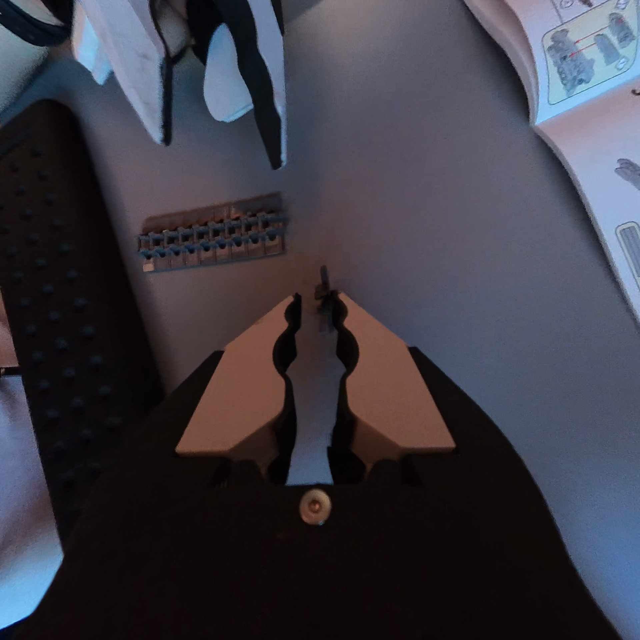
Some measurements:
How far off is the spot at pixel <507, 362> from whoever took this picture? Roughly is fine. 14 cm
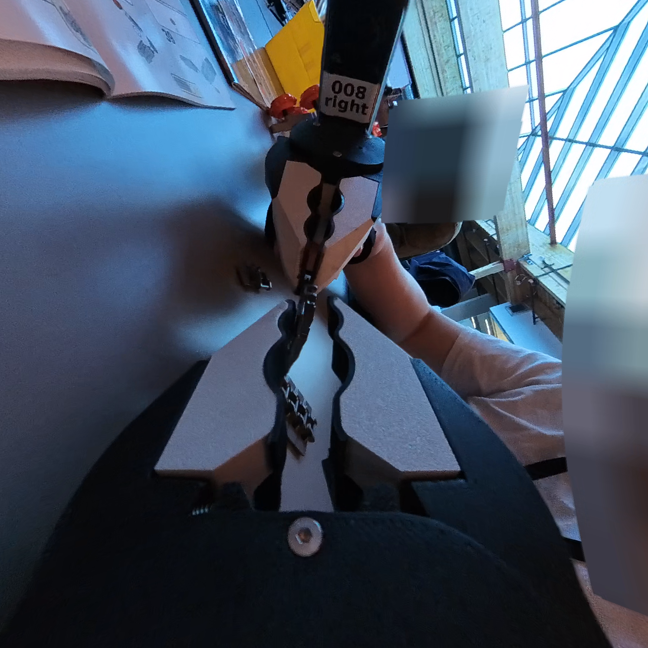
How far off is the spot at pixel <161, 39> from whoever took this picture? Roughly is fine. 19 cm
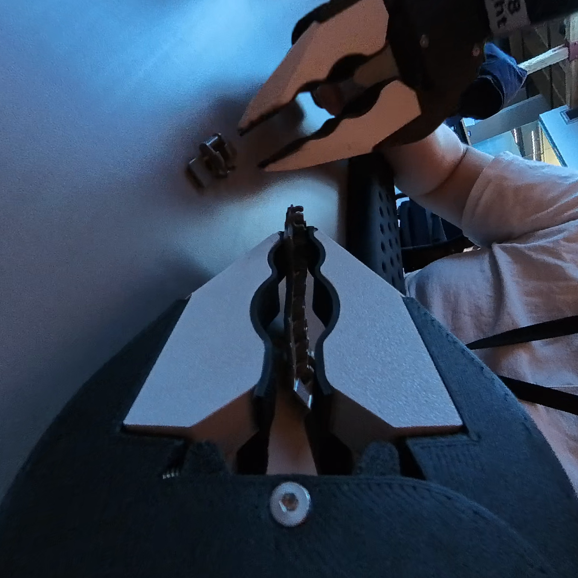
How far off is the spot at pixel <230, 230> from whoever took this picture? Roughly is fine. 16 cm
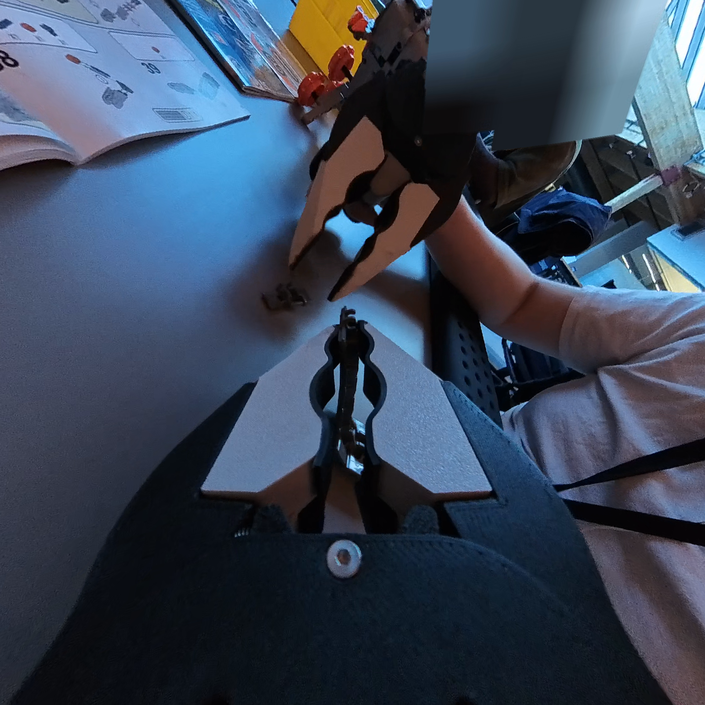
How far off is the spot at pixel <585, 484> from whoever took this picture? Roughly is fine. 27 cm
